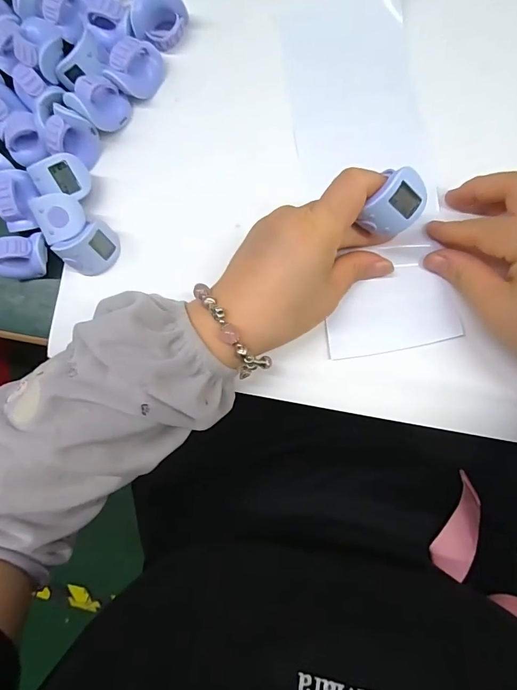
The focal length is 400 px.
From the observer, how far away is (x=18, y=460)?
209mm

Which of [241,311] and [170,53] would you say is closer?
[241,311]

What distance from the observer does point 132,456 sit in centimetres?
23.1

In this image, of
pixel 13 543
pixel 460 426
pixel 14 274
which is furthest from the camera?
pixel 14 274

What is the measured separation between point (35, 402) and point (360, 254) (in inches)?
8.23

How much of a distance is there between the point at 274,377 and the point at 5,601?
7.49 inches

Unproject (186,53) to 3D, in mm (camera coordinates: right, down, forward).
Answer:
(-54, -218, 296)

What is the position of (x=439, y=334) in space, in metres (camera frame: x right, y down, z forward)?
(0.119, -0.007, 0.259)

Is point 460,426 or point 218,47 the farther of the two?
point 218,47

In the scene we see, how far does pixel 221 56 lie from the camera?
0.969 feet

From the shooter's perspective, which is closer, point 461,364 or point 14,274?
point 461,364

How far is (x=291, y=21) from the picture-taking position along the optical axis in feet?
0.948

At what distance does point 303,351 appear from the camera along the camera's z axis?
0.269m

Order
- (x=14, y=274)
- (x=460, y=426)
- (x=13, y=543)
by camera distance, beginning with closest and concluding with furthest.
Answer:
(x=13, y=543) < (x=460, y=426) < (x=14, y=274)

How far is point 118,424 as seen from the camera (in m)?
0.215

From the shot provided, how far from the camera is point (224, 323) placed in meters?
0.218

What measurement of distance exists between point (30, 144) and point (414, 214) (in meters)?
0.270

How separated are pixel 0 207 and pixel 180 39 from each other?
181 millimetres

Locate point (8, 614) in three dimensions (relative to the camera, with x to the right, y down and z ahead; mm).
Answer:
(-128, 138, 203)

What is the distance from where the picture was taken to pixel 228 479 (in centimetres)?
34.8

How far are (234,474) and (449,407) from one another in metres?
0.190

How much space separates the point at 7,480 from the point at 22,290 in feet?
0.502

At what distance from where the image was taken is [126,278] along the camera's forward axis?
0.316m
